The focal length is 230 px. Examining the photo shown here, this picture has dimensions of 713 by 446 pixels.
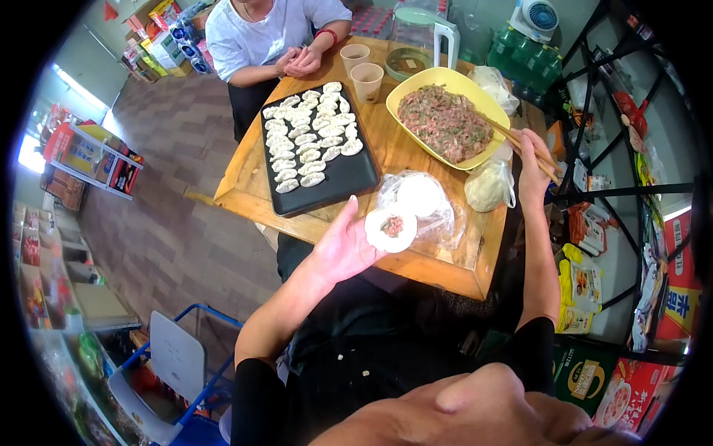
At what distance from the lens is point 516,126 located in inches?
32.80

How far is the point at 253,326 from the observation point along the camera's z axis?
321 mm

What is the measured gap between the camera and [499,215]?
44.3 centimetres

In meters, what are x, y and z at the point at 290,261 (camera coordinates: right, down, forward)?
(-0.147, 0.070, 0.452)

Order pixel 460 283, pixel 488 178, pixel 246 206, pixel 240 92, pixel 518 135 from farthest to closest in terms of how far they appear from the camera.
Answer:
pixel 240 92, pixel 246 206, pixel 460 283, pixel 488 178, pixel 518 135

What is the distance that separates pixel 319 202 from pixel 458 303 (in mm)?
848

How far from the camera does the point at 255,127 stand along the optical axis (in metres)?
0.503

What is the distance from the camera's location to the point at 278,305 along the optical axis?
32.3cm

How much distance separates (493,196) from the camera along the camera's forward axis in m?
0.395

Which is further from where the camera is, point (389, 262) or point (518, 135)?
point (389, 262)

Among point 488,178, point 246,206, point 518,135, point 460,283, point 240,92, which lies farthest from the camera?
point 240,92

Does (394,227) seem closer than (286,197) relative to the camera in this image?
Yes

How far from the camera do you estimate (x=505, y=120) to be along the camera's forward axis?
0.384 meters

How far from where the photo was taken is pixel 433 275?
0.427 meters

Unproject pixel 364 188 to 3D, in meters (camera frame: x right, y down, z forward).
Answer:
(0.005, -0.079, 0.456)

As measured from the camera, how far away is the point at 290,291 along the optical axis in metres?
0.322

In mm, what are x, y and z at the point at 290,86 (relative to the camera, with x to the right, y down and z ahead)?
(-203, -399, 534)

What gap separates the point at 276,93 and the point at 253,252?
843mm

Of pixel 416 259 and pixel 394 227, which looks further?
pixel 416 259

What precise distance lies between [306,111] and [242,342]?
1.690 ft

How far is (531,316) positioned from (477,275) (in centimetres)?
15.1

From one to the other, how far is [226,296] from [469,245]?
3.829ft

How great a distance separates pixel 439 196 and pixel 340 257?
0.227 meters
